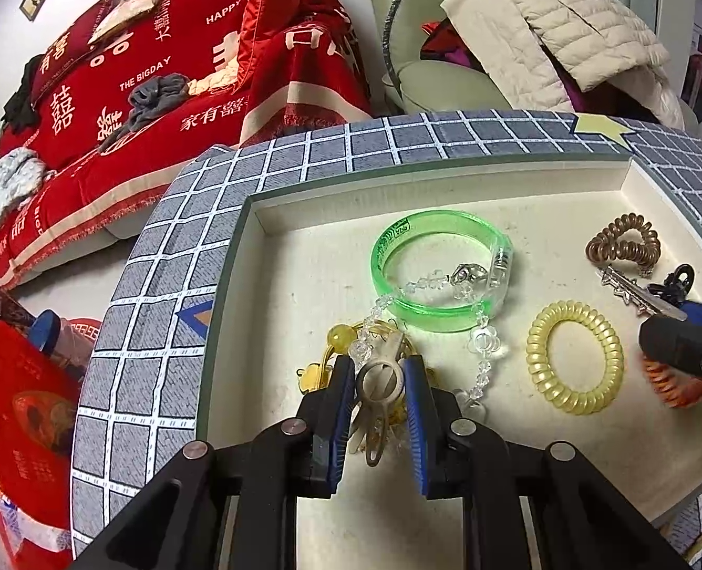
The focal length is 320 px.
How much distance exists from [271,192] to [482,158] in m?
0.135

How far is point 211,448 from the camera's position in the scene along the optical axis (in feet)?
0.234

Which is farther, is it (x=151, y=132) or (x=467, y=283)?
(x=151, y=132)

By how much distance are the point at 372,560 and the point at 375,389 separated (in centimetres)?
7.3

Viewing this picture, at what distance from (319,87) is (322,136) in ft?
1.636

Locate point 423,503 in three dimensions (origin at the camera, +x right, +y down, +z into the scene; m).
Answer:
(0.026, 0.085, 0.103)

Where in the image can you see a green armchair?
(430, 60)

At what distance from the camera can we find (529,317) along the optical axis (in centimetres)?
14.3

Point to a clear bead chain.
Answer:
(482, 349)

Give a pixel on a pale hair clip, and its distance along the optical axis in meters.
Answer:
[380,380], 0.126 meters

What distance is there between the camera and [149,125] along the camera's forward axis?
2.745 feet

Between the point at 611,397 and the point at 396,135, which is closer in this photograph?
the point at 611,397

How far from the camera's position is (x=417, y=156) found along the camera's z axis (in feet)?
0.829

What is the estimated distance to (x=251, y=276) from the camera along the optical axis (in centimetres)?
17.9

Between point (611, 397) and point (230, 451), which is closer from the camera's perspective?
point (230, 451)

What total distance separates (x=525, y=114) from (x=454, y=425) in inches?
13.52

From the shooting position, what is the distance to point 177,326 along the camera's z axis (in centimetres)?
18.3

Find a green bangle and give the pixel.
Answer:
(430, 265)

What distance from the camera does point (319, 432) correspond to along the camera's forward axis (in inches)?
3.13

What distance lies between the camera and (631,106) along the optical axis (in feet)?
1.348

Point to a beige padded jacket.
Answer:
[561, 33]

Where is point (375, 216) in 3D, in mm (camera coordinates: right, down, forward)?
(16, -44, 207)

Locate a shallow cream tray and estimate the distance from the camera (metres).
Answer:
[282, 217], 0.205 metres
